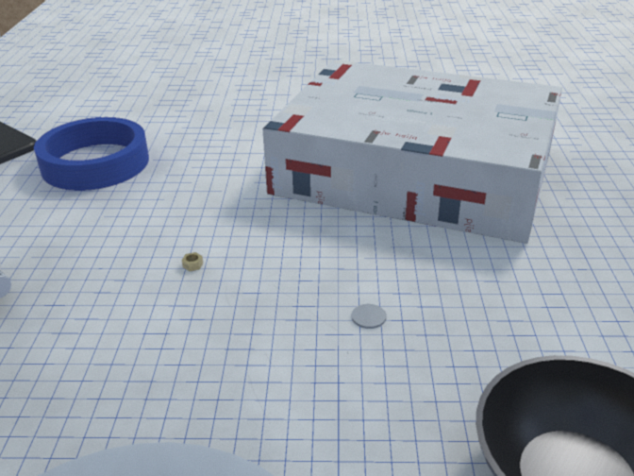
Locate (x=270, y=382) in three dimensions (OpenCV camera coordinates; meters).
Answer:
(-0.027, 0.083, 0.393)

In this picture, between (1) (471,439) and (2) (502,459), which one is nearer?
(2) (502,459)

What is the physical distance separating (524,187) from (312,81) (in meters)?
0.220

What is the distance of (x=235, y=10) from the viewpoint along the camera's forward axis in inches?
38.97

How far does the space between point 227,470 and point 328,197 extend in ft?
0.865

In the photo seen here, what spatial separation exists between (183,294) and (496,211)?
22.8cm

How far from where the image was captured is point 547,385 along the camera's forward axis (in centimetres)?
36.0

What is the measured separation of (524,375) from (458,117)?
0.246 meters

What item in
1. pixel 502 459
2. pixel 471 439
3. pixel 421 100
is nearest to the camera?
pixel 502 459

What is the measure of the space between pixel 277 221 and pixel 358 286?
10.0 cm

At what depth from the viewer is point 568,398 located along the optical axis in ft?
1.182

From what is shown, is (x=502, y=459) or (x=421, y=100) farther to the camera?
(x=421, y=100)

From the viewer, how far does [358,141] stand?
0.509 m

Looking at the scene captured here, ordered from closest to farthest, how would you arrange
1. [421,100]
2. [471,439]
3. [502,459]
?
[502,459] → [471,439] → [421,100]

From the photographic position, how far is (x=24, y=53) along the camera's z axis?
2.813ft

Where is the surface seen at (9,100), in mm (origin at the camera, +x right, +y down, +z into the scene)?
(-328, -147, 735)

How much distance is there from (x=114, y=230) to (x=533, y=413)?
1.079 ft

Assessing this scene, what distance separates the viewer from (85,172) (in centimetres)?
56.6

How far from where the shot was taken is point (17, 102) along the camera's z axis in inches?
28.77

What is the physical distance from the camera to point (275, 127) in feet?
1.742

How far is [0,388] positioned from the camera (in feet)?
1.289

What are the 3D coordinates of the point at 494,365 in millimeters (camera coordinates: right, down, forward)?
(103, 74, 401)
